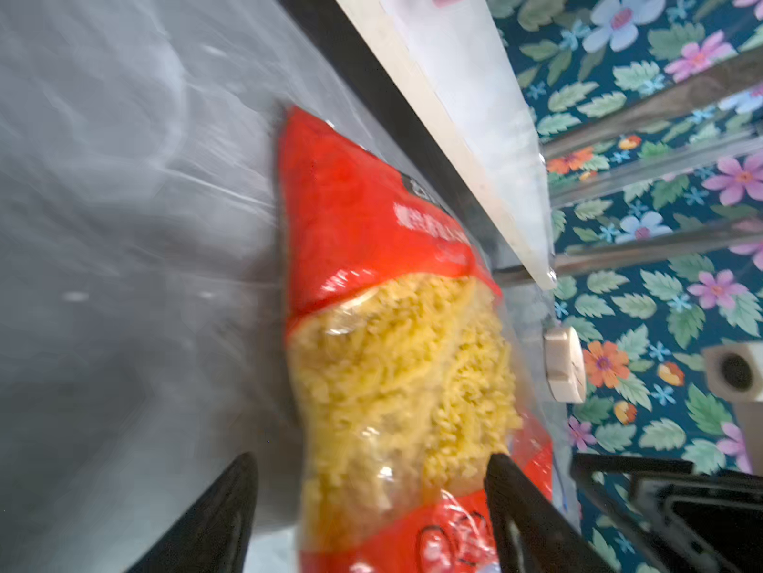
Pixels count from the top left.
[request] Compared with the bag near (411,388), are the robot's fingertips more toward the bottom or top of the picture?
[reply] bottom
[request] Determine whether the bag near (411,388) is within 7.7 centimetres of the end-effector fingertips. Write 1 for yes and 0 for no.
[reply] 1
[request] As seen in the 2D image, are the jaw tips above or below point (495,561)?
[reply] above
